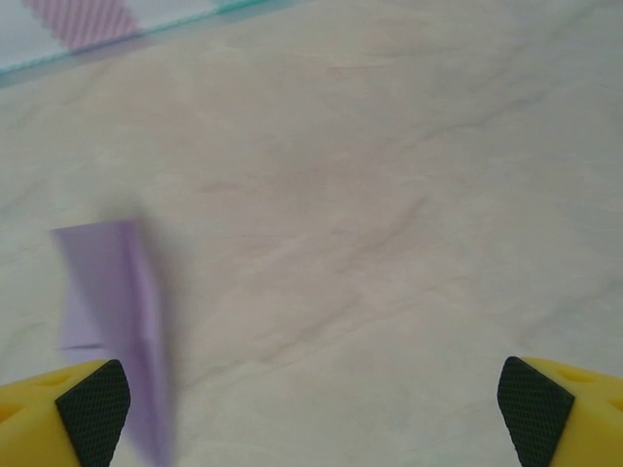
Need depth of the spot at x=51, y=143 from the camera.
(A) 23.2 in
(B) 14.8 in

B

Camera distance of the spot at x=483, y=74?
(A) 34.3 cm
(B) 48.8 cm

A

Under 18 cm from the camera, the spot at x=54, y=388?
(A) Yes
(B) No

A

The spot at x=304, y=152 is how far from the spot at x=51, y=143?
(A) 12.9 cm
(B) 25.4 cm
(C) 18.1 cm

B

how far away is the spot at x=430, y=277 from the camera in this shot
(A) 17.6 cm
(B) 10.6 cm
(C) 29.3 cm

C

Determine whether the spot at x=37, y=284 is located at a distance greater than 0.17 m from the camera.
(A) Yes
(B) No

A

